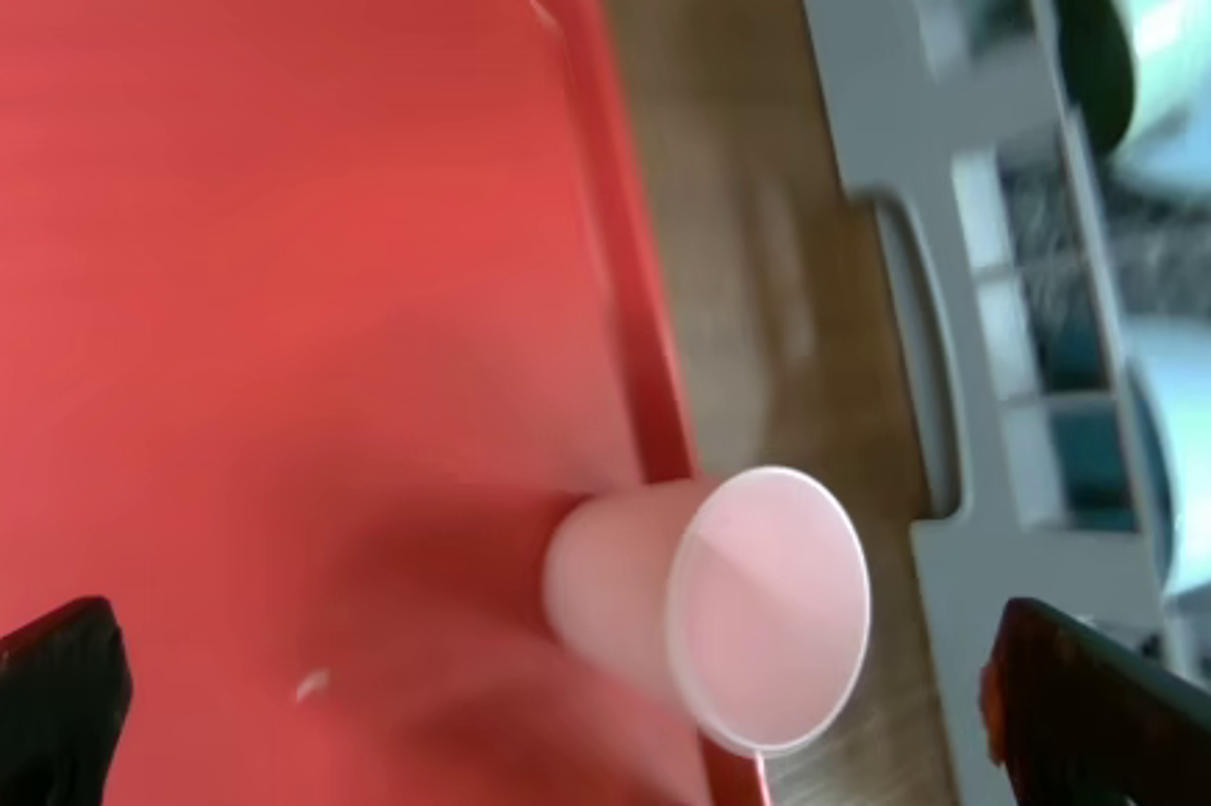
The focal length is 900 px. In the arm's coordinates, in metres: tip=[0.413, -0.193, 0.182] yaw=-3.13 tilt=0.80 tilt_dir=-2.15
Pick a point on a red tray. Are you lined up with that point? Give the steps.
Red tray: at (170, 332)
Spot straight below the gripper: (232, 543)
Error right in the picture ~ -0.022 m
Error up in the picture ~ 0.059 m
Picture right, in the arm's axes = (cos(yaw), sin(yaw)) = (cos(-3.13), sin(-3.13)) = (-1.000, -0.012)
Picture up, in the arm's axes = (-sin(yaw), cos(yaw)) = (0.012, -1.000)
Move = error right * picture right + error up * picture up = -0.022 * (-1.000, -0.012) + 0.059 * (0.012, -1.000) = (0.023, -0.059) m
Target = tip + move = (0.413, -0.193) + (0.023, -0.059) = (0.436, -0.252) m
Length of the move = sqrt(0.023**2 + (-0.059)**2) = 0.063 m
Lined up (within 0.02 m)? 0.063 >= 0.02, so no
